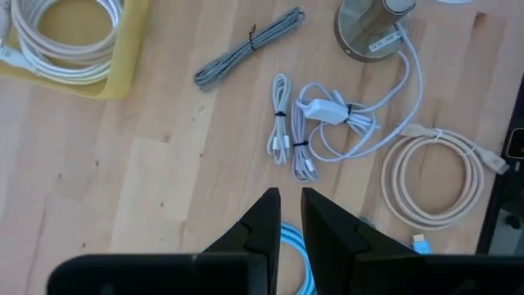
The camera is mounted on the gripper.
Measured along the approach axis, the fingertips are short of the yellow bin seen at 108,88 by 0.207 m.
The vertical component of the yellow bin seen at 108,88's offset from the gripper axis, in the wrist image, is 0.019 m up.
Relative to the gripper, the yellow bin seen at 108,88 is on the left.
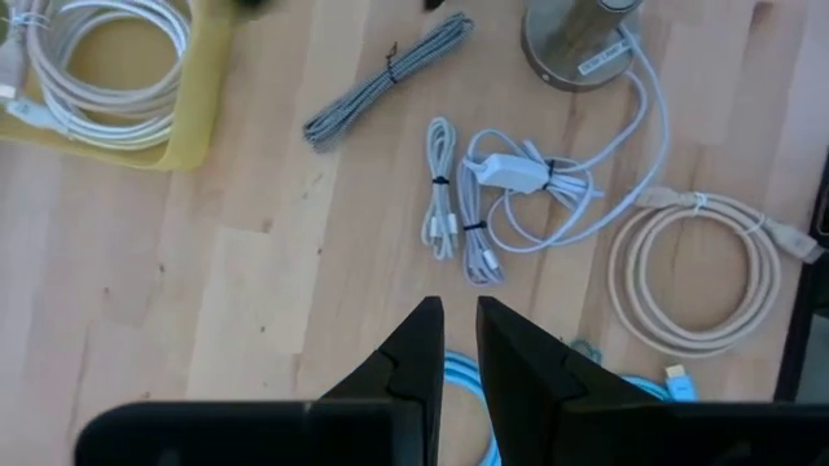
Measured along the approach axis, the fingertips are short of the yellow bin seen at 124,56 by 0.286 m.
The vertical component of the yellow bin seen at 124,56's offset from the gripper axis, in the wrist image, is 0.080 m up.
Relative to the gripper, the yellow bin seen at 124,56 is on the left.
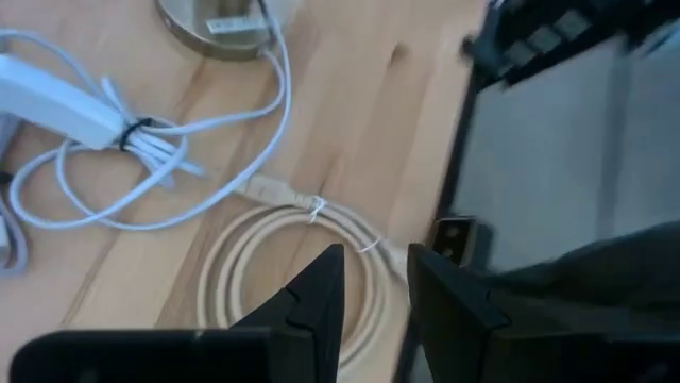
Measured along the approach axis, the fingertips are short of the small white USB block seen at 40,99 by 0.079 m.
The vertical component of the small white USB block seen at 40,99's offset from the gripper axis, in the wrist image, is 0.042 m up.
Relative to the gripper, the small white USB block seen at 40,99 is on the left.
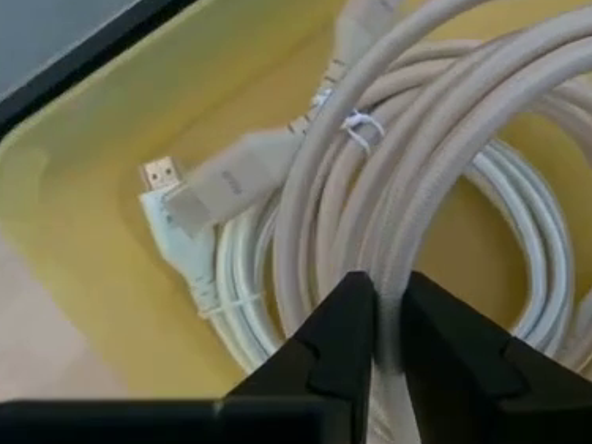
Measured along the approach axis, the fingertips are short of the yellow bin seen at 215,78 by 0.075 m.
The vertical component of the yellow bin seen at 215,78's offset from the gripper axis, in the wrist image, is 0.036 m up.
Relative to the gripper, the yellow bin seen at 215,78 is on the left.
